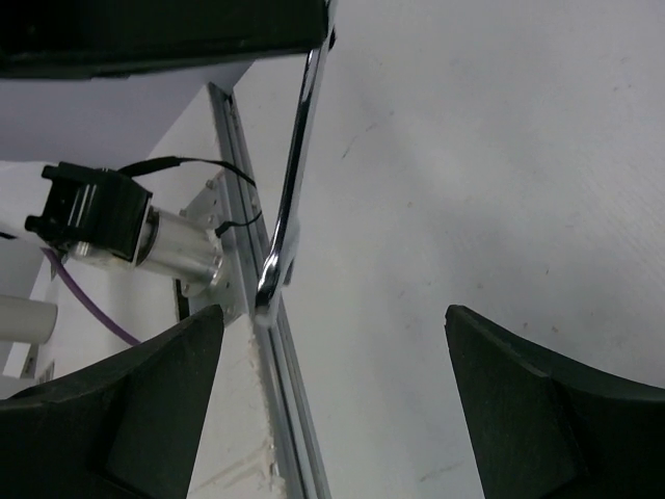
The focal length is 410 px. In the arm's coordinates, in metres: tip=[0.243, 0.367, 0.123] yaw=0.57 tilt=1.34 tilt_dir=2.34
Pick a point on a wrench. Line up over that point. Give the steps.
Wrench: pixel (292, 177)
Spot straight below the gripper: (478, 361)
Error right in the picture ≈ 0.015 m, ignoring height (the point only appears left of the landing spot because of the viewpoint)
Error up in the picture ≈ 0.034 m
Picture right, in the arm's axes = (cos(yaw), sin(yaw)) = (cos(0.57), sin(0.57)) = (0.842, 0.540)
Picture up, in the arm's axes = (-sin(yaw), cos(yaw)) = (-0.540, 0.842)
Move = error right × picture right + error up × picture up = 0.015 × (0.842, 0.540) + 0.034 × (-0.540, 0.842) = (-0.006, 0.037) m
Target = tip + move = (0.243, 0.367) + (-0.006, 0.037) = (0.237, 0.404) m
Length of the move = √((-0.006)² + 0.037²) = 0.037 m
Lined up to begin with (within 0.02 m)? 0.037 ≥ 0.02, so no
